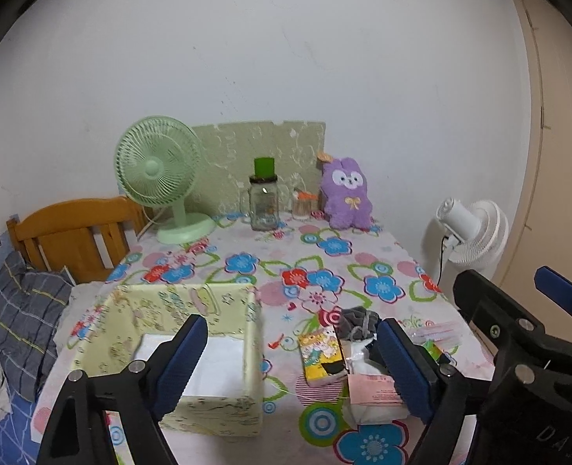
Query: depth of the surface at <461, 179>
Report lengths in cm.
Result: 76.7 centimeters
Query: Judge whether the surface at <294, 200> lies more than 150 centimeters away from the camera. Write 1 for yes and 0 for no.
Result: 0
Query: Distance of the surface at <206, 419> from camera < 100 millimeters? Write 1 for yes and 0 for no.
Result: 0
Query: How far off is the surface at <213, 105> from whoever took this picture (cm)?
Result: 61.2 centimeters
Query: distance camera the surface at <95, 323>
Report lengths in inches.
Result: 7.9 inches
